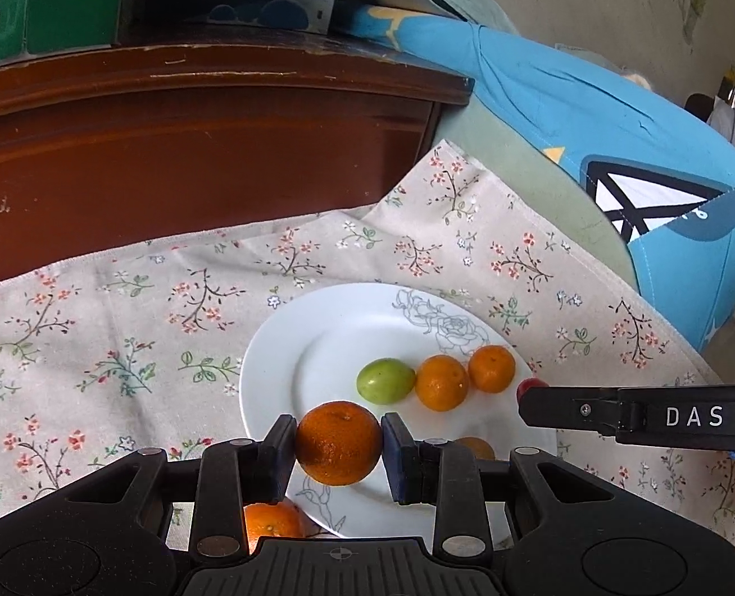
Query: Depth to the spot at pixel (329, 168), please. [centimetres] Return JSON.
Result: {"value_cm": 35.8}
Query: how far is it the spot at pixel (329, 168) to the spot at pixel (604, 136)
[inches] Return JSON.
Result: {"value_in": 9.3}
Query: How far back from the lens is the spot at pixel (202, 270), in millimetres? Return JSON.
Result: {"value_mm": 291}
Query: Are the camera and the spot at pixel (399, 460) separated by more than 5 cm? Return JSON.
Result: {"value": true}
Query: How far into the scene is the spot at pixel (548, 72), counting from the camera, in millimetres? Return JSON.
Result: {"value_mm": 294}
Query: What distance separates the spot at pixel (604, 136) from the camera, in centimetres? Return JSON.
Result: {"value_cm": 27.1}
